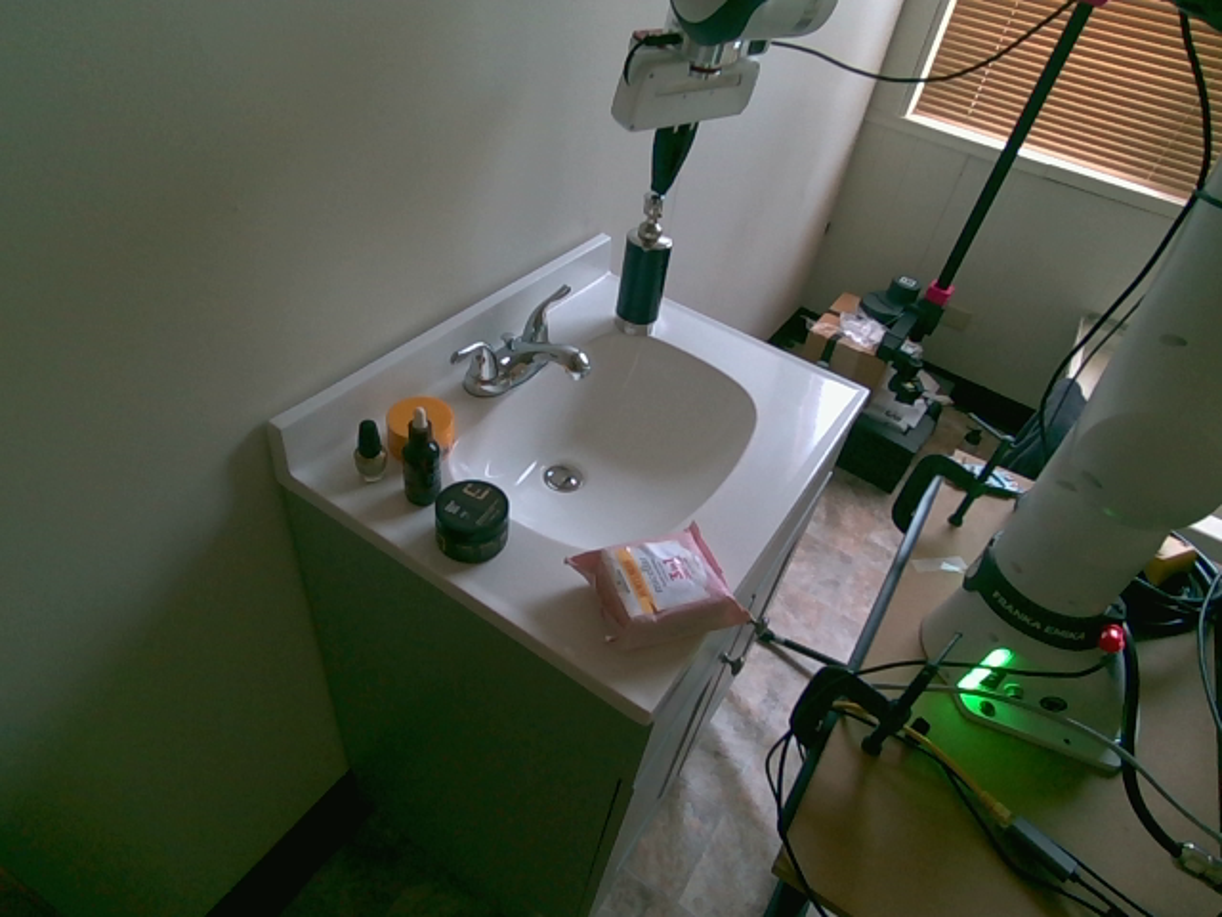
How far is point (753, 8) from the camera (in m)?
0.662
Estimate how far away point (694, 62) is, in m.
0.831
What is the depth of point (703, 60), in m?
0.817
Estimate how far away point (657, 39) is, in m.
0.800
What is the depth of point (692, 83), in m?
0.857
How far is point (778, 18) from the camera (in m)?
0.702
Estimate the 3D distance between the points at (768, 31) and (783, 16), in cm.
1.8
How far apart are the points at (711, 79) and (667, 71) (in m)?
0.080
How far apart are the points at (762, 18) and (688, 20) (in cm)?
6.8
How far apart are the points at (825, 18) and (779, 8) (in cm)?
7.8
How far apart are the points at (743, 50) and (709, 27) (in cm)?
18.0
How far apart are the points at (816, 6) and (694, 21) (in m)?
0.128
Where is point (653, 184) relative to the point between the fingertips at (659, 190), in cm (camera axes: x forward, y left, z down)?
-0.5, 0.8, -0.5
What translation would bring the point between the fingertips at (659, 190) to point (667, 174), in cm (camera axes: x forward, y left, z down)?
-2.8, -0.8, -0.9
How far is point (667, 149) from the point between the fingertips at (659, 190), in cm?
6.5
